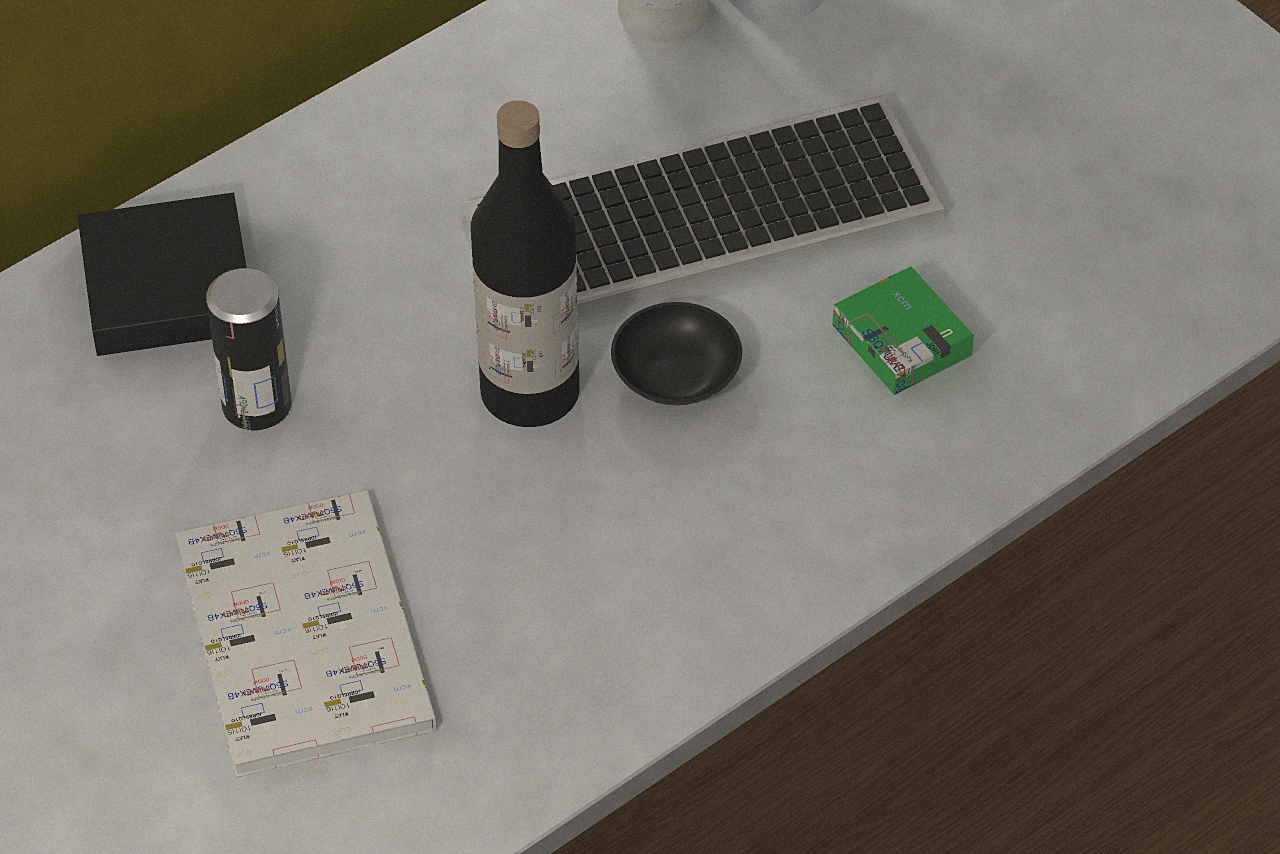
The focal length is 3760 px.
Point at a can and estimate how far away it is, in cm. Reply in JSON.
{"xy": [249, 349], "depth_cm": 276.6}
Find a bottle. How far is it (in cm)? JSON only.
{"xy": [525, 283], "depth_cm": 271.8}
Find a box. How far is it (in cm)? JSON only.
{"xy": [157, 270], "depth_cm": 290.7}
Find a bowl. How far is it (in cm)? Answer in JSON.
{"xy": [676, 353], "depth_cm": 288.6}
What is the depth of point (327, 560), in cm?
274.7
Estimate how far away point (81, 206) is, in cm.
338.8
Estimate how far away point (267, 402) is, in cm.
281.8
